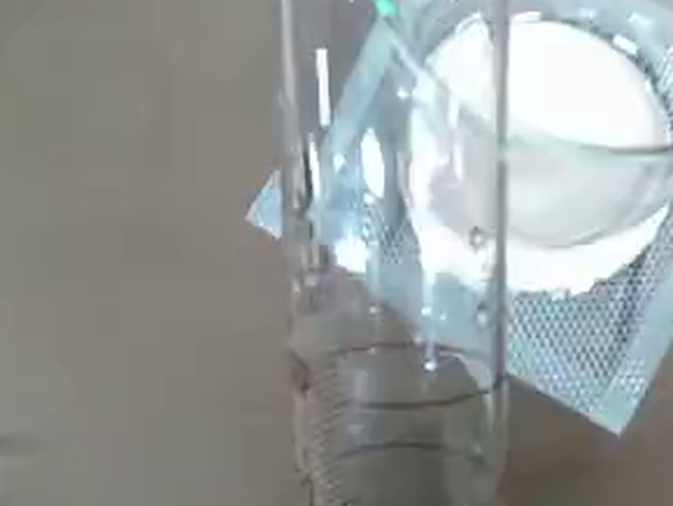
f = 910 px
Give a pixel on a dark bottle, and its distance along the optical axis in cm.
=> This photo doesn't show any dark bottle.
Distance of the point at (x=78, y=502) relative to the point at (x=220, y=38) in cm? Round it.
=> Just about 22 cm.
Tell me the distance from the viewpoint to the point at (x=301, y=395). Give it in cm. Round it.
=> I'd say 12 cm.
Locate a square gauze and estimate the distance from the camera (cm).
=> (x=611, y=327), 26 cm
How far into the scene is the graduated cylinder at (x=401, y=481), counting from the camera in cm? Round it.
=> It's about 12 cm away.
